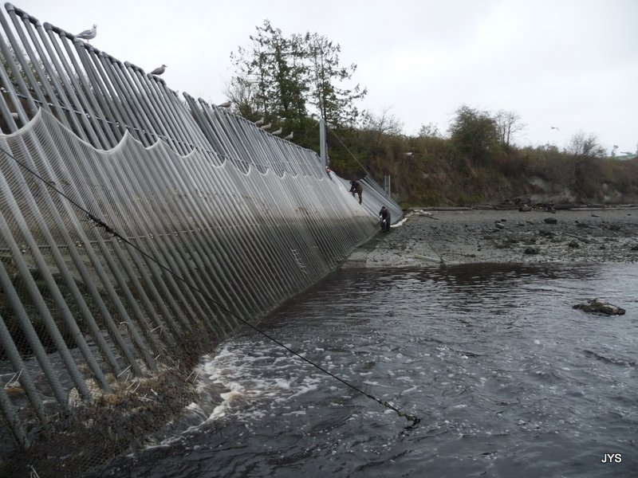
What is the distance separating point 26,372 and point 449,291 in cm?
1090

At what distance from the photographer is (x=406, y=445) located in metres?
5.46

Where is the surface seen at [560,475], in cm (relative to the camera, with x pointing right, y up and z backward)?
(222, -218, -486)

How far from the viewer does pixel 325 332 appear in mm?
9938

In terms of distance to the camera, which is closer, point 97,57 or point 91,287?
point 91,287

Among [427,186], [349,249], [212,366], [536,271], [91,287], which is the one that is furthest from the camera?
[427,186]

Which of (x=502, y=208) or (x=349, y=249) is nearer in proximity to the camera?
(x=349, y=249)

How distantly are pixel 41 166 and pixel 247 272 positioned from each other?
17.7ft

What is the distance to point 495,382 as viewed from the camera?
7.13m

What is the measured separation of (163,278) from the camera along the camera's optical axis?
8.78 m

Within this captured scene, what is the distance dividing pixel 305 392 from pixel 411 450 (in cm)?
196

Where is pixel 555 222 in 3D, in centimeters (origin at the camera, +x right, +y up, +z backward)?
(1574, 109, -3512)

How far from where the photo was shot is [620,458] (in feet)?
16.8

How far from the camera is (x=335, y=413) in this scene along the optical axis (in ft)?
20.5

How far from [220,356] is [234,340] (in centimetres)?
98

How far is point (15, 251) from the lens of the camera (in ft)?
19.2

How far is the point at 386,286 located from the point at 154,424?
10.1m

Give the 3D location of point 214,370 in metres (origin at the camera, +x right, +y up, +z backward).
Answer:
(-1.54, -1.94, -7.79)

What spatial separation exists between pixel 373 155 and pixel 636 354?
5093 centimetres

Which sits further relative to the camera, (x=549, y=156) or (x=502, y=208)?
(x=549, y=156)

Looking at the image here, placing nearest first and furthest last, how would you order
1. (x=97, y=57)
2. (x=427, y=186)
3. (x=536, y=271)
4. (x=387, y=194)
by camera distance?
(x=97, y=57) < (x=536, y=271) < (x=387, y=194) < (x=427, y=186)

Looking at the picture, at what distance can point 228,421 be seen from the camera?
6039 mm

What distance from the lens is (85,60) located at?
1234 cm
